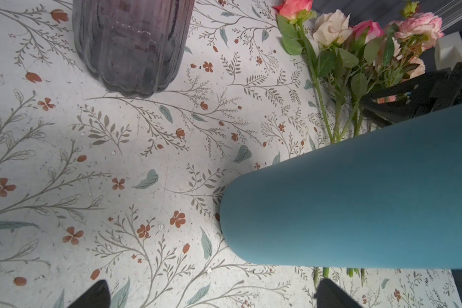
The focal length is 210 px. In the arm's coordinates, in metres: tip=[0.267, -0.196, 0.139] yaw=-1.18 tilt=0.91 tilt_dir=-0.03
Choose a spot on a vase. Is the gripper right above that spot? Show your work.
Vase: at (130, 19)
Going straight down, the gripper lands at: (151, 269)
Gap right in the image ≈ -0.050 m
Gap up in the image ≈ 0.164 m
Image right, in the arm's axes = (cos(yaw), sin(yaw)) = (cos(-1.18), sin(-1.18)) = (0.381, -0.925)
Image up, in the arm's axes = (-sin(yaw), cos(yaw)) = (0.925, 0.381)
Move = gap right × image right + gap up × image up = -0.050 × (0.381, -0.925) + 0.164 × (0.925, 0.381) = (0.133, 0.109) m
Goal = tip + move = (0.267, -0.196) + (0.133, 0.109) = (0.400, -0.087) m
Distance to move = √(0.133² + 0.109²) = 0.172 m
Lined up (within 0.02 m)? 0.172 ≥ 0.02, so no
